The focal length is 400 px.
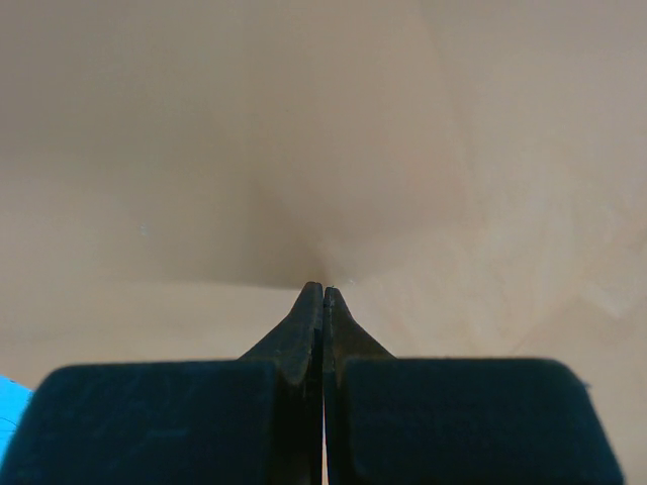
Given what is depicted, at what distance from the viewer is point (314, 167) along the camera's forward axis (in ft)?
0.475

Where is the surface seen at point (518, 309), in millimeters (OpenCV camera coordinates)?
(90, 30, 179)

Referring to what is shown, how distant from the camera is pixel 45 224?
13.9 centimetres

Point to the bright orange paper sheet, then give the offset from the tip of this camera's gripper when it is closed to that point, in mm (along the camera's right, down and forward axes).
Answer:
[304,130], offset (-6, -59, -9)

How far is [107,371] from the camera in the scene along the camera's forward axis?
33 millimetres

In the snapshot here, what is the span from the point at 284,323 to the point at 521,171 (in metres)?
0.115

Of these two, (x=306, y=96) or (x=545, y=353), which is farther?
(x=545, y=353)

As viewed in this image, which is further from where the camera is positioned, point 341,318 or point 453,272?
point 453,272

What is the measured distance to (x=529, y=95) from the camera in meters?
0.147

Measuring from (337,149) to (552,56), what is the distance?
8.6 centimetres

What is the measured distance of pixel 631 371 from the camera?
20.3cm

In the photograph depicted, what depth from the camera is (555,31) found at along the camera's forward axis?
0.140m

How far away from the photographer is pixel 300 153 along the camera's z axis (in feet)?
0.468

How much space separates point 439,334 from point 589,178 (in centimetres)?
9.1

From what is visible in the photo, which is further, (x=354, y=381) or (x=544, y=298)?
(x=544, y=298)

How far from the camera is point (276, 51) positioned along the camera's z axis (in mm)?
130

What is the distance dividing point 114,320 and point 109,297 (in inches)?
0.40

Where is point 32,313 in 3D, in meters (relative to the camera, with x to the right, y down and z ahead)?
(-0.109, 0.027, 0.149)
